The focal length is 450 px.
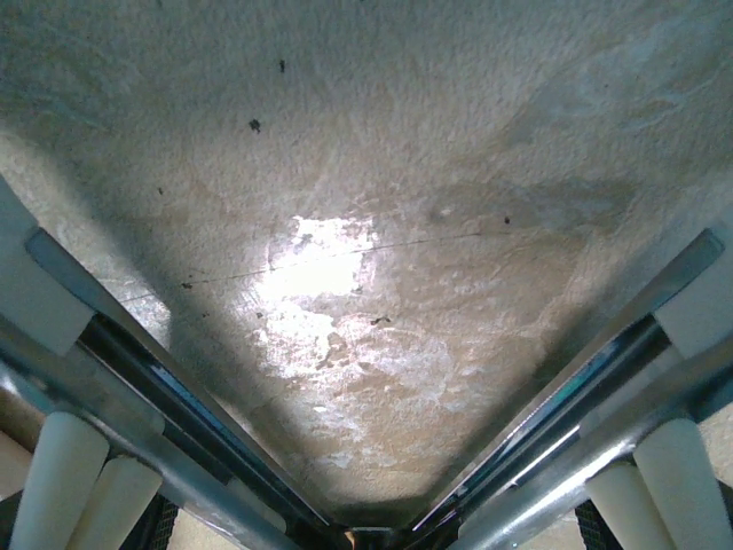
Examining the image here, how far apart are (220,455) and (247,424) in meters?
0.012

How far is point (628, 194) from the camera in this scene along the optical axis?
0.203ft

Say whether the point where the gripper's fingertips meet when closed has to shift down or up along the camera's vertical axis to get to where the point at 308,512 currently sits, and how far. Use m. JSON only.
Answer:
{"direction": "down", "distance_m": 0.026}

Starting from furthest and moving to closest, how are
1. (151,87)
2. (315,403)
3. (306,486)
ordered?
(306,486)
(315,403)
(151,87)

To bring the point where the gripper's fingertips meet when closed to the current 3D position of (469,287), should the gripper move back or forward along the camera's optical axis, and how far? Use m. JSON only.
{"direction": "back", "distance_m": 0.023}

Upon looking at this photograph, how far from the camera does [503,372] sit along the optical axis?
86 millimetres

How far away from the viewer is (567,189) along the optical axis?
6.2cm

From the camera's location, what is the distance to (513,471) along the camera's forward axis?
9.0 centimetres

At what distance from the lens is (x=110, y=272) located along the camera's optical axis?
0.073 m

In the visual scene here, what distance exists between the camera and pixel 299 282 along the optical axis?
74mm

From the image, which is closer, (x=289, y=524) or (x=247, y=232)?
(x=247, y=232)

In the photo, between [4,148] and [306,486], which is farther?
[306,486]

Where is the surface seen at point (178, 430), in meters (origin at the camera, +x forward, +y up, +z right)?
(0.081, -0.029, -0.034)

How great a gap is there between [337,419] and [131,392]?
1.64 inches

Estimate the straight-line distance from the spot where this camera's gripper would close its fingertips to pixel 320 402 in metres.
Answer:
0.013

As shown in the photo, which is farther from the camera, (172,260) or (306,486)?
(306,486)

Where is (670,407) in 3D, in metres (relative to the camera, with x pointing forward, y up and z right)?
(0.062, -0.019, 0.043)

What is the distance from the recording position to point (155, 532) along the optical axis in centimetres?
8.2

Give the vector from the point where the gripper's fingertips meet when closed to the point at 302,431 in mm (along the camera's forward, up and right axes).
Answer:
(4, -3, -16)

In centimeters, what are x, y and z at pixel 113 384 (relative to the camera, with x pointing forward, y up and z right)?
(7.1, -1.8, -4.1)

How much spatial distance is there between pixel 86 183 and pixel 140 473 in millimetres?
48

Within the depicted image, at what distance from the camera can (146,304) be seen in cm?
7.8

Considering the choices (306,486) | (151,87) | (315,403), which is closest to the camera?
(151,87)

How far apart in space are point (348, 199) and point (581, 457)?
57mm

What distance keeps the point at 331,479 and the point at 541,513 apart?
5.1 centimetres

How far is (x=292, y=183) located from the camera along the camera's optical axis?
63 mm
